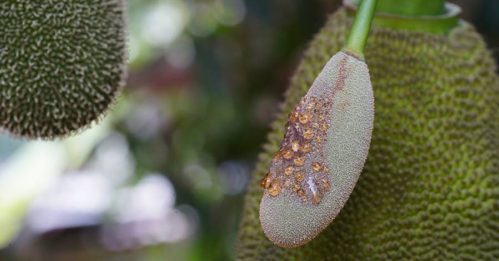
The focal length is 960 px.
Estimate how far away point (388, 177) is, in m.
0.550
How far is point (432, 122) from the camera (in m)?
0.563
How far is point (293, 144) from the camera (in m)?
0.425
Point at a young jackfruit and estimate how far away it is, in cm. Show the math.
Position in the image: (319, 153)
Opposite edges: (281, 245), (357, 60)
Apparent span = √((357 − 281)² + (245 − 60)²) = 200 px
True span ≈ 8.8 cm
Distance from the camera = focal length × true span / apparent span = 960 × 8.8 / 200 = 42.2 cm
